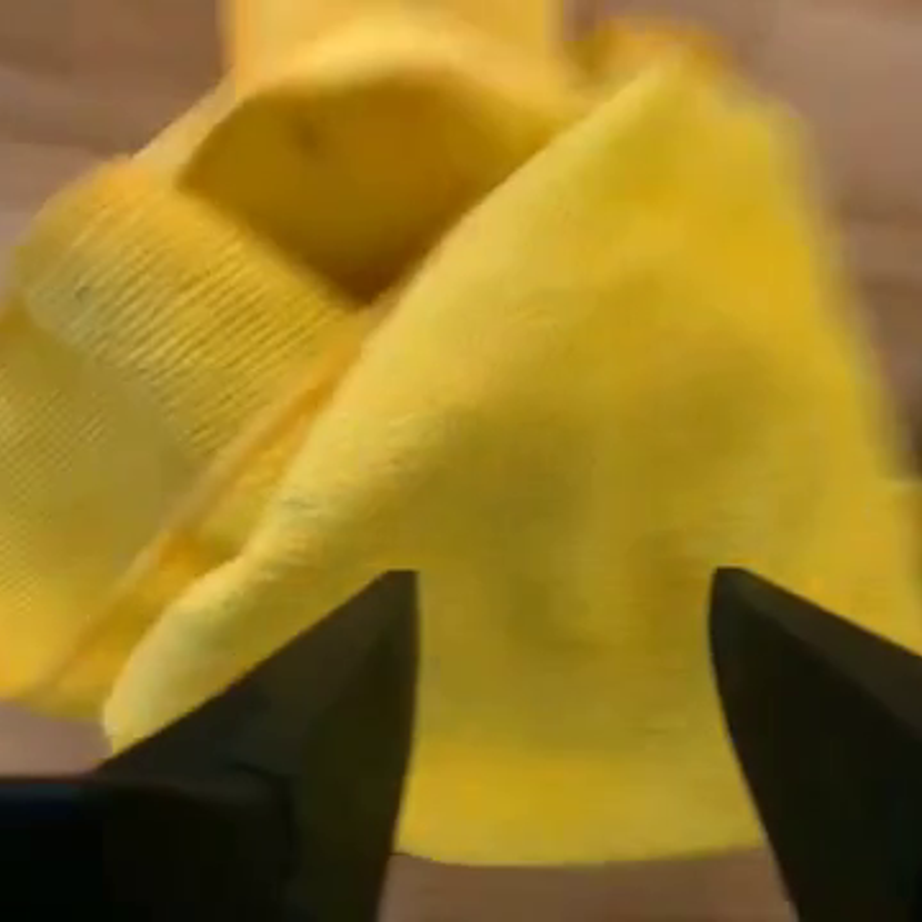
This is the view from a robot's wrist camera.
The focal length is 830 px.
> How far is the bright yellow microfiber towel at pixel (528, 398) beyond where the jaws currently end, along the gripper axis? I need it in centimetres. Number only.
2.1
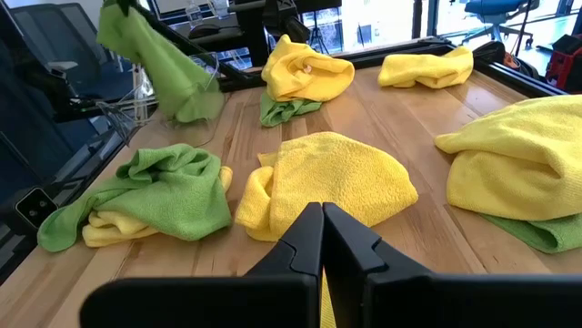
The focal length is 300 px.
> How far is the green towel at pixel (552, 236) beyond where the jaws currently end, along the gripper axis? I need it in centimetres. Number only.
12.2
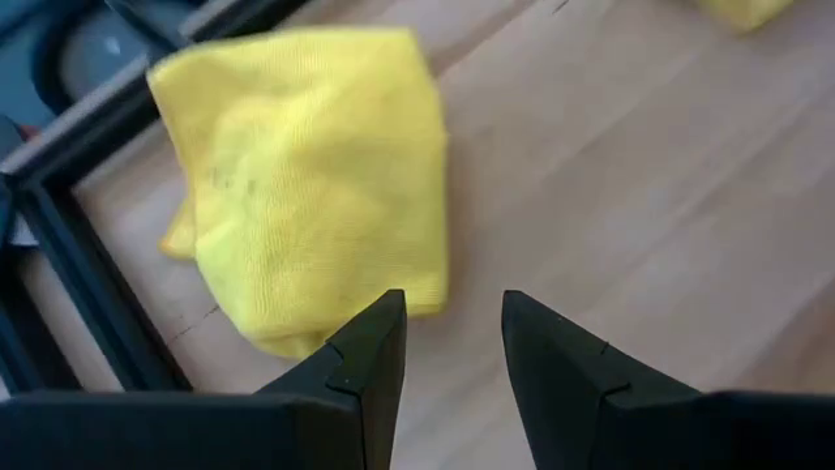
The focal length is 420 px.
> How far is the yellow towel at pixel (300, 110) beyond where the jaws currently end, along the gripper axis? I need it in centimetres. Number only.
12.7
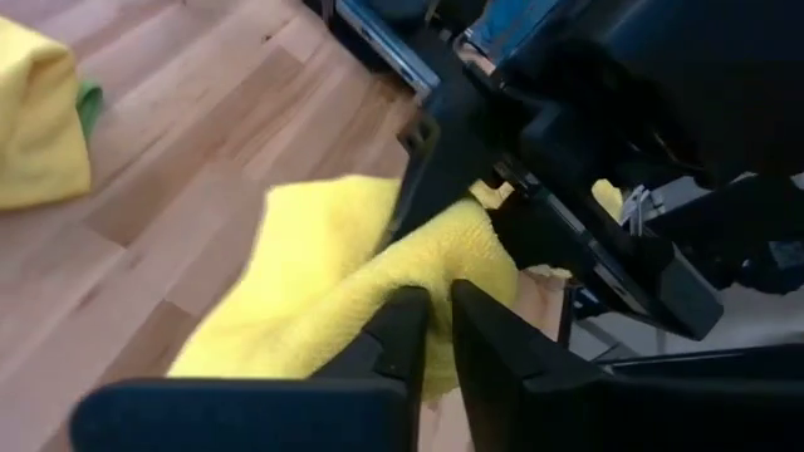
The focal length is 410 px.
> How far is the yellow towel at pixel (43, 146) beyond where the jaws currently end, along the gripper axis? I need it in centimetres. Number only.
19.3
